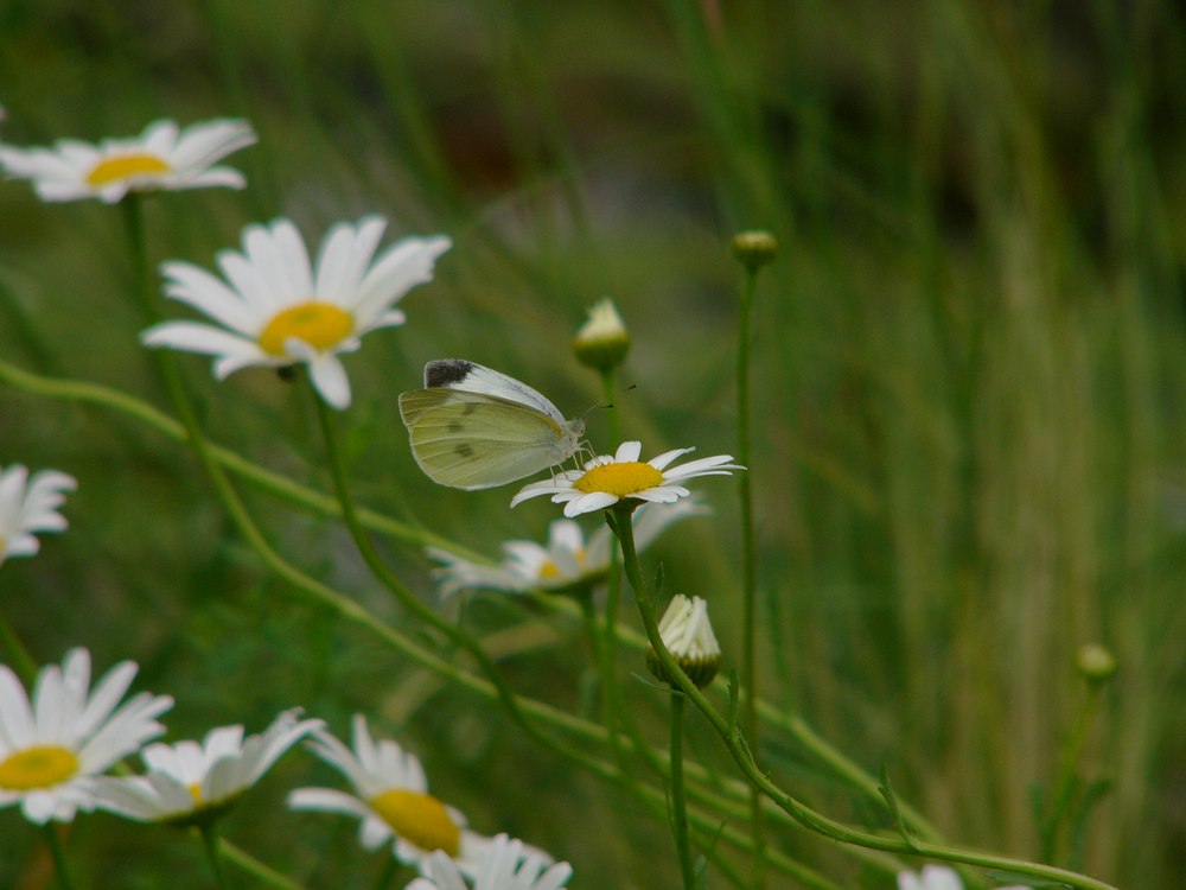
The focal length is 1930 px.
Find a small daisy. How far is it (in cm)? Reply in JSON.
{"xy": [295, 299], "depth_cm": 29.2}
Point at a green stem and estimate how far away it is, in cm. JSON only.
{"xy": [406, 592], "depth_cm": 26.4}
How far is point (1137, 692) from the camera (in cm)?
37.8
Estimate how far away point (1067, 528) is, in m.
0.387
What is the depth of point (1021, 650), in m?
0.379
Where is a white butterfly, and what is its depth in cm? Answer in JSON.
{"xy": [483, 427], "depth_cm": 29.7}
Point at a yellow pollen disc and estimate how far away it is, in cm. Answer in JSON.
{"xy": [307, 326], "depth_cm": 27.9}
